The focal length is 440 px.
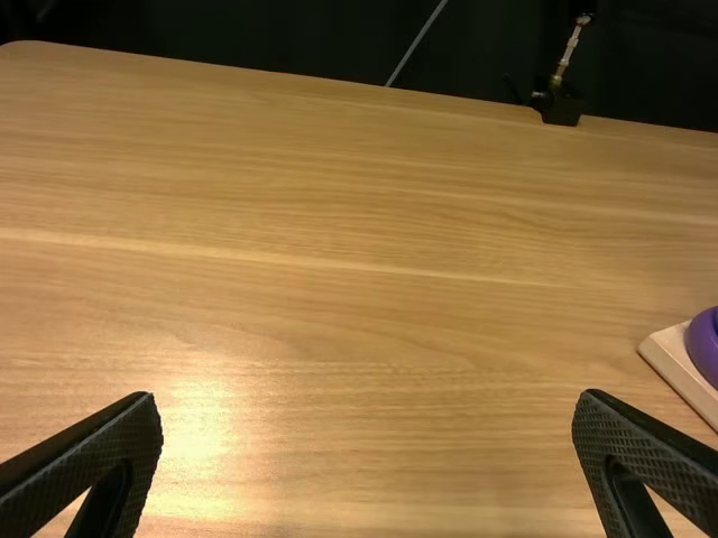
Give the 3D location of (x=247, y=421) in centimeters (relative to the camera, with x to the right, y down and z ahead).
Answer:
(-5.8, 7.8, 21.8)

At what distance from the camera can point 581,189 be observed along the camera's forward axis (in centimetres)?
44.3

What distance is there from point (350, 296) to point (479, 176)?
8.59 inches

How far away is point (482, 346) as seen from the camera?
0.275 metres

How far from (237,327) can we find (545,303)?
21.2cm

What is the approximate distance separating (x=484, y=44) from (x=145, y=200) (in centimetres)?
48.3

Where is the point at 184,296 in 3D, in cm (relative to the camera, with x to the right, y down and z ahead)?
(-11.1, 1.8, 27.3)

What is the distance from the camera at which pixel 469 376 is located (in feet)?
0.844

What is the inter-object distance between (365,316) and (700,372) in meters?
0.201

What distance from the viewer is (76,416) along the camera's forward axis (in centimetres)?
20.9

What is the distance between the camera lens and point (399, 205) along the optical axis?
1.238ft

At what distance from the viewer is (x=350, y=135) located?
0.461 m

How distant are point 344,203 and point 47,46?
1.494ft

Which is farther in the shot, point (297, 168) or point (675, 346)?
point (297, 168)

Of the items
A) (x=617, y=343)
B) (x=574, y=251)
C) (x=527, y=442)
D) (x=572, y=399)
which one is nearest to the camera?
(x=527, y=442)

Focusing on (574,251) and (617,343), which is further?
(574,251)

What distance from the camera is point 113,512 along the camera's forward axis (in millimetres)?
66

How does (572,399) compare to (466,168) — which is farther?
(466,168)

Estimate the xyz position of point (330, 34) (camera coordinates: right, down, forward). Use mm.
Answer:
(-42, -305, 571)

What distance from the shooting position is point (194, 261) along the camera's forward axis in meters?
0.295

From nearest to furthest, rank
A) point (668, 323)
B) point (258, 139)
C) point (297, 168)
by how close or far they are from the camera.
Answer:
point (668, 323)
point (297, 168)
point (258, 139)

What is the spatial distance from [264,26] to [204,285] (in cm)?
43.2

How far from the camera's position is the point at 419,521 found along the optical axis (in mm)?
195
